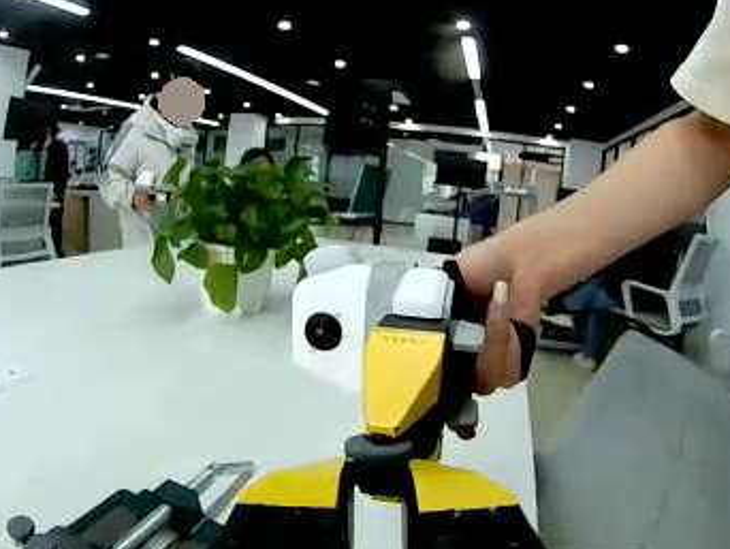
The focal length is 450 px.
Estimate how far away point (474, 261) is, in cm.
25.5
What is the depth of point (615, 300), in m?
2.40
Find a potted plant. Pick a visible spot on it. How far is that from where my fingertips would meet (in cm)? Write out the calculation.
Where the fingertips would meet: pixel (380, 477), depth ≈ 11.6 cm
Potted plant: pixel (235, 221), depth ≈ 74.6 cm
Ahead = object depth − fingertip depth = 74.6 − 11.6 = 63.0 cm
Right of the fingertips ≈ -22.9 cm
Down from the fingertips ≈ -13.6 cm
Distance = √(ahead² + right² + down²) = √(63.0² + (-22.9)² + (-13.6)²) = 68.4 cm
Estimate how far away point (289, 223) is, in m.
0.77
